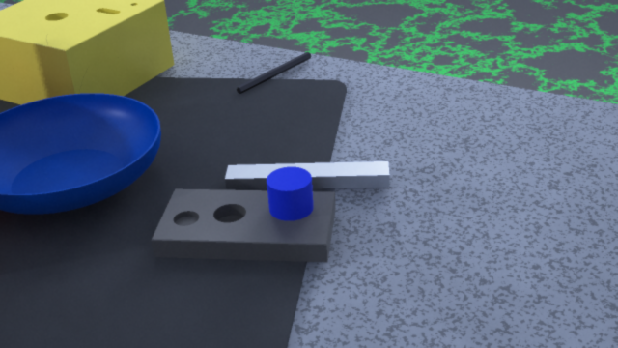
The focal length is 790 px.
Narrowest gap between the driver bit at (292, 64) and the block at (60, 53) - 8.2 centimetres
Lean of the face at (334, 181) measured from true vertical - 2°
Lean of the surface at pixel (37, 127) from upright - 44°
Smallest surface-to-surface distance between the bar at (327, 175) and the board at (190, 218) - 1.8 centimetres
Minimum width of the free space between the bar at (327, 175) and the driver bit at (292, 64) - 12.4 centimetres
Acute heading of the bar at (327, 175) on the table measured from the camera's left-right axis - 2°
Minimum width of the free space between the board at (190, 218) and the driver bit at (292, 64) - 15.7 centimetres
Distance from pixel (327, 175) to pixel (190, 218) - 9.3 centimetres
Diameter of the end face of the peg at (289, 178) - 2.6 centimetres
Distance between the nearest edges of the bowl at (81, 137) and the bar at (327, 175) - 4.7 centimetres
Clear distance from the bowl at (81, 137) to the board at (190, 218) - 2.3 centimetres
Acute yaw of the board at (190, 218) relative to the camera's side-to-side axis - 7°
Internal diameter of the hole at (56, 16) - 1.8 centimetres
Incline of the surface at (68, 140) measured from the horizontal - 25°
